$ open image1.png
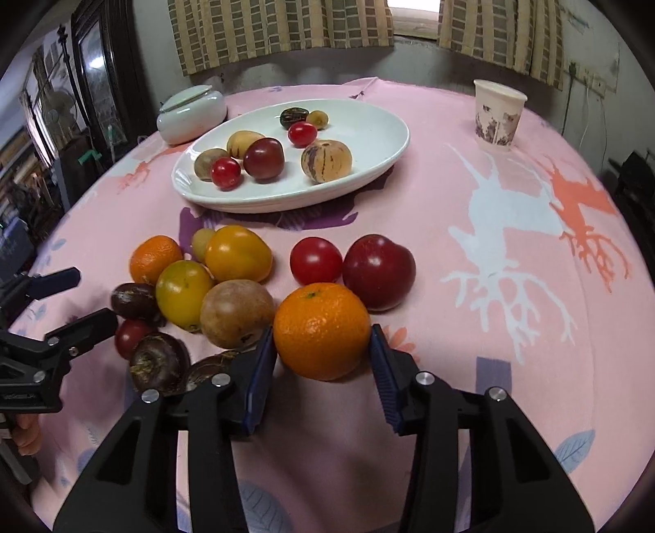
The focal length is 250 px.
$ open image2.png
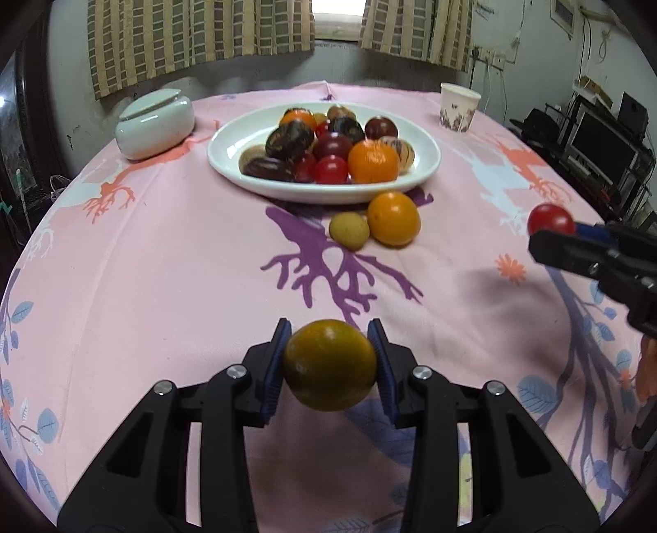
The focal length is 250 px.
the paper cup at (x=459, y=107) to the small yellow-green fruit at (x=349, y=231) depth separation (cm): 14.6
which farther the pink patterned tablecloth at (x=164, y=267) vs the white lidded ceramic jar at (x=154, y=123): white lidded ceramic jar
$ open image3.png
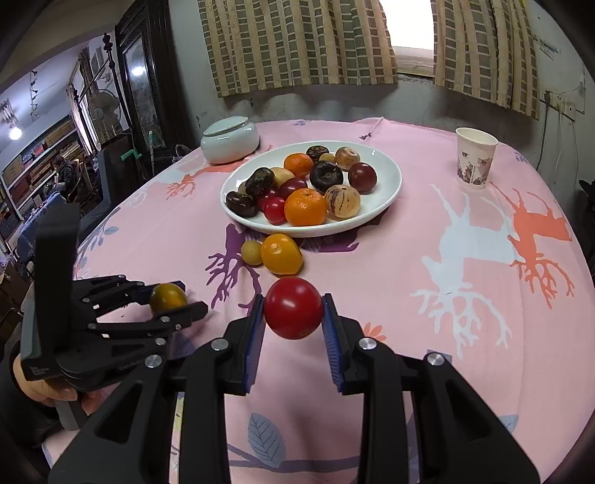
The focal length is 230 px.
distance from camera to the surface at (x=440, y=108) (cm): 68.4
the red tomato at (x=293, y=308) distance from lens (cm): 10.2
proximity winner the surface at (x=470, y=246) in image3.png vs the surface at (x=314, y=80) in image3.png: surface at (x=470, y=246) in image3.png
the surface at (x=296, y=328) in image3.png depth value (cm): 10.3
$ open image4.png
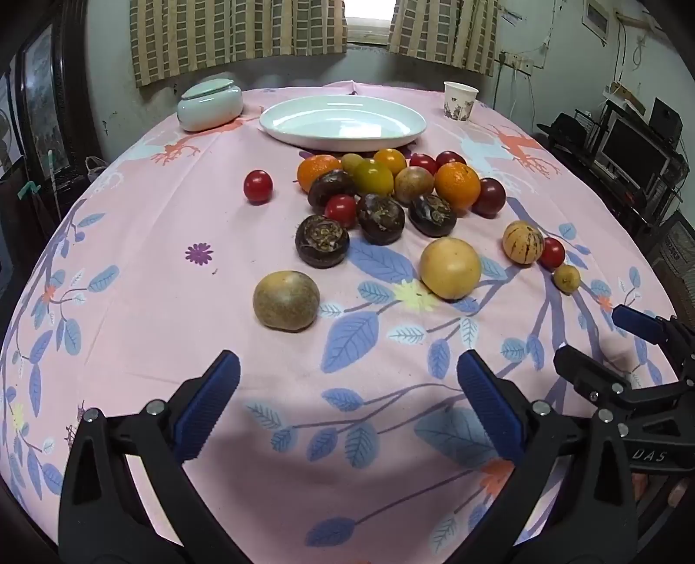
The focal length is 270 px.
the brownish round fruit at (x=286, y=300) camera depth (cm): 15.1
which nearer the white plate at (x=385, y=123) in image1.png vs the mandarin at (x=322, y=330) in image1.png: mandarin
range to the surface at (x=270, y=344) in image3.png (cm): 17.5
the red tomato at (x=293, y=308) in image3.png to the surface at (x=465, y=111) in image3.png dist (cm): 104.9
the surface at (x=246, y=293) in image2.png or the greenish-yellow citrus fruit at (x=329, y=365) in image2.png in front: greenish-yellow citrus fruit at (x=329, y=365) in image2.png
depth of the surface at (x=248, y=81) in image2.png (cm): 76.9
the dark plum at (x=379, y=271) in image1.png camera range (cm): 12.3
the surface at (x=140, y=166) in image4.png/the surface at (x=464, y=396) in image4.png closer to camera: surface at (x=464, y=396) in image4.png
